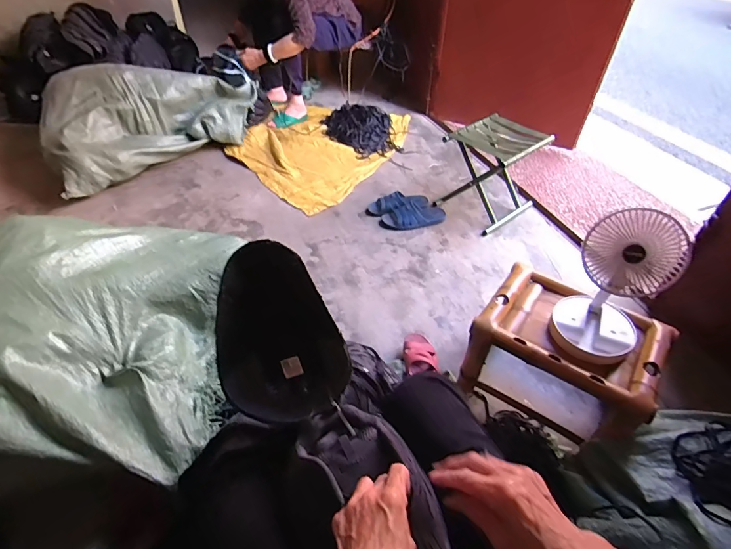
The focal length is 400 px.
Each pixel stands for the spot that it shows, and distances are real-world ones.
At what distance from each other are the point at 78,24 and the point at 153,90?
2.742 ft

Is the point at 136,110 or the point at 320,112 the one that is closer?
the point at 136,110

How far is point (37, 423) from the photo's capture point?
2.301 feet

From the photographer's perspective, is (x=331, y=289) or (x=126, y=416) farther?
(x=331, y=289)

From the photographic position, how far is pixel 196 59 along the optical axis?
7.942 feet

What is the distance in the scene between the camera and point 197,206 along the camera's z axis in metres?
1.65

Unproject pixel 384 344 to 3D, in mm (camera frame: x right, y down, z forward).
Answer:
(53, 198, 1142)

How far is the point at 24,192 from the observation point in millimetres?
1698

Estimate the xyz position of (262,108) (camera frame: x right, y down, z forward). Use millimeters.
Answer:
(-505, -812, 1972)

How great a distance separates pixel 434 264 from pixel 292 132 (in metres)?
1.16

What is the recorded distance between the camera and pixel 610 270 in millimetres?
751

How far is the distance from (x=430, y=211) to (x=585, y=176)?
85.5cm

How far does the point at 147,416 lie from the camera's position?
0.77 meters

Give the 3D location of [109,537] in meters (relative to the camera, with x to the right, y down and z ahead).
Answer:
(-0.465, 0.477, 0.733)

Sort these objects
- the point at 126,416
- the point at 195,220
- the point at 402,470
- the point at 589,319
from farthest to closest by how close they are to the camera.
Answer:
the point at 195,220, the point at 589,319, the point at 126,416, the point at 402,470

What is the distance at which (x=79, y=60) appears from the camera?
6.922 feet

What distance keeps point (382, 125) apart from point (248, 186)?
781 millimetres

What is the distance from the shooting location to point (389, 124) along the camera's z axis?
210.4 cm

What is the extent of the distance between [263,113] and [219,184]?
1.596 feet

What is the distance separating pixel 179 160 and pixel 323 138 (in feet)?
2.32

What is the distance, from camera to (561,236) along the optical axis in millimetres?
1495

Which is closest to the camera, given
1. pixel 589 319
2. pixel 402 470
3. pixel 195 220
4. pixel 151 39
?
pixel 402 470
